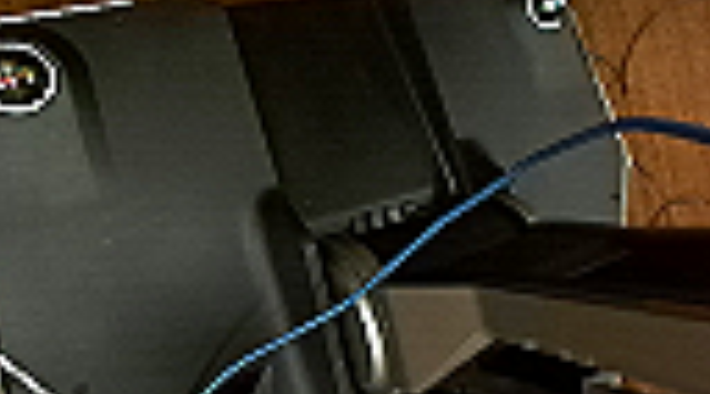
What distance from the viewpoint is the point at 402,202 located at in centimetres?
50.1

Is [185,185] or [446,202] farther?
[446,202]

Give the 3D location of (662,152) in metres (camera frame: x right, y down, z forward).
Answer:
(0.666, -0.097, 1.103)

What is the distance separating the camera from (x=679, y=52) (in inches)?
45.42

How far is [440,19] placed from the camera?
53.3 centimetres

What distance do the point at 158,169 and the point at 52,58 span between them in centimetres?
11.5

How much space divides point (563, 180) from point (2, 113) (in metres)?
0.53

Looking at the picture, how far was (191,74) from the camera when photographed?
42.3cm

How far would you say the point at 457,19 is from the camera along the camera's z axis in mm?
541

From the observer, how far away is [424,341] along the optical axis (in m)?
0.32

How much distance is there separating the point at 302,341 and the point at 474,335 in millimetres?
165

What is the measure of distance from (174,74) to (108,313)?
0.648ft

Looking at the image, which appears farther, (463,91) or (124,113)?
(463,91)

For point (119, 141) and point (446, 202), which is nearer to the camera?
point (119, 141)

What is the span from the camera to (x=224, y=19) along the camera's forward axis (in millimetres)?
442

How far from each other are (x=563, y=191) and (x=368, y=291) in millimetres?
309

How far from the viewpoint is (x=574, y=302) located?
21.1cm

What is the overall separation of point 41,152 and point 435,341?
1.036ft

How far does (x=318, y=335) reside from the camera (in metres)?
0.38

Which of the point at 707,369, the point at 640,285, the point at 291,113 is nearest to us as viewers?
the point at 707,369

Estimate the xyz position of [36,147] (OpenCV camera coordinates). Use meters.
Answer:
(-0.240, -0.038, 0.372)

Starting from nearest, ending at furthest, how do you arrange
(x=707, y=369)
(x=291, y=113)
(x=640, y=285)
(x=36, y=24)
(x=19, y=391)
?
(x=707, y=369)
(x=640, y=285)
(x=19, y=391)
(x=36, y=24)
(x=291, y=113)

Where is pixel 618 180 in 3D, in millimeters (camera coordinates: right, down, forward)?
(305, -20, 591)
